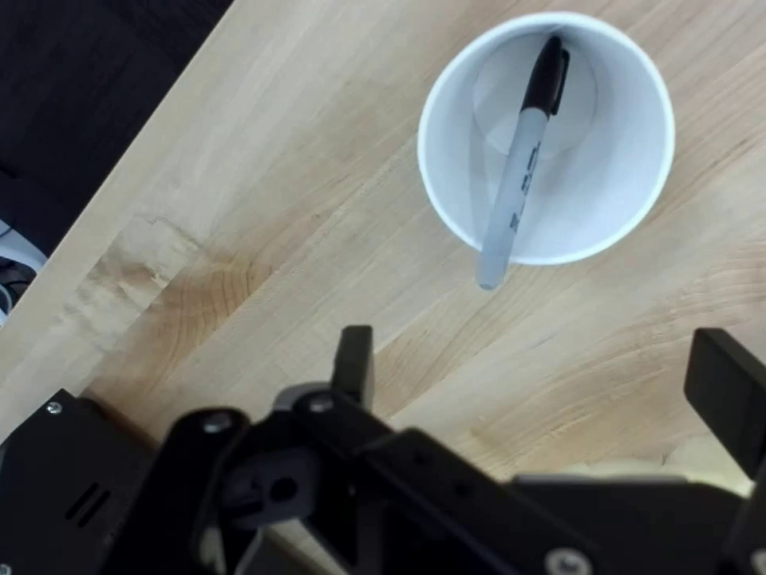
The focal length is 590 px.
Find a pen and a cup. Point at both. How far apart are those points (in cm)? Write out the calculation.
Pen: pixel (542, 101), depth ~ 25.0 cm
Cup: pixel (609, 136), depth ~ 26.6 cm
Offset in the image plane ~ 3.5 cm
Depth offset = 26.6 - 25.0 = 1.6 cm
Straight-line distance = sqrt(offset in the image plane**2 + depth offset**2) = sqrt(3.5**2 + 1.6**2) = 3.8 cm
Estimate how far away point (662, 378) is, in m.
0.368
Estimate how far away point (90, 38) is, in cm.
118.3
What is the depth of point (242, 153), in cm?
33.8
